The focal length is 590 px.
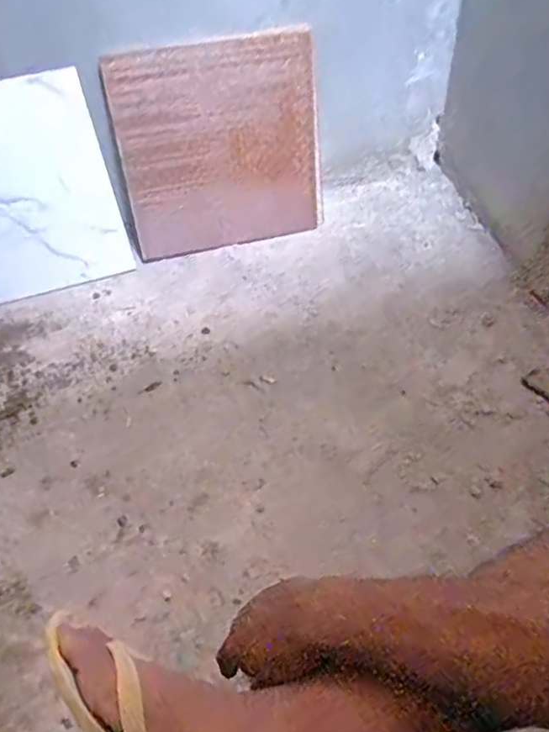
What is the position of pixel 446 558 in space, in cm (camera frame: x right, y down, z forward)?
(30.2, 33.7, 102.5)

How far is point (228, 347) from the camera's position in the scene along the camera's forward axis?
4.313ft

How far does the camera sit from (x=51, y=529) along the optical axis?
3.526ft

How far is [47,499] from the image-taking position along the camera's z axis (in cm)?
111.0

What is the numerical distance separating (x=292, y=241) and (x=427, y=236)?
33.7 centimetres

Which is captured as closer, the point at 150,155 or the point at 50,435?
the point at 50,435

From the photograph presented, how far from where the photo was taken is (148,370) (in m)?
1.30

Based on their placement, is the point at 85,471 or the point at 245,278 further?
the point at 245,278

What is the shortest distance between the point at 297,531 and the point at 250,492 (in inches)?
4.46

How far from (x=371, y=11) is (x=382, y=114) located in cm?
24.0

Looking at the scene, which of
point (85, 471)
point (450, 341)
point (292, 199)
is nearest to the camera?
point (85, 471)

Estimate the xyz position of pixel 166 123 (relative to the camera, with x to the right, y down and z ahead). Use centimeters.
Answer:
(-23.9, -53.4, 129.4)

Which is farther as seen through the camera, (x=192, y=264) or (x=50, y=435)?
(x=192, y=264)

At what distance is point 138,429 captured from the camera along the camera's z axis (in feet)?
3.97

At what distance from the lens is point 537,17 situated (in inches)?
41.93

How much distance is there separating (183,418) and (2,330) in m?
0.50

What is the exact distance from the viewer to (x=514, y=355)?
1.22m

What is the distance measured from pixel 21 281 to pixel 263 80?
724mm

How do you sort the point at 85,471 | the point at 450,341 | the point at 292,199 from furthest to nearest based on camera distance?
1. the point at 292,199
2. the point at 450,341
3. the point at 85,471

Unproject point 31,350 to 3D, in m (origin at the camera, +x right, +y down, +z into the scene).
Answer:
(-0.550, -0.034, 1.328)

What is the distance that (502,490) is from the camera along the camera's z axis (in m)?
1.07

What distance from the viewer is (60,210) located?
133.8 centimetres

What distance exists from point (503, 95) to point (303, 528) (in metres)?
0.97
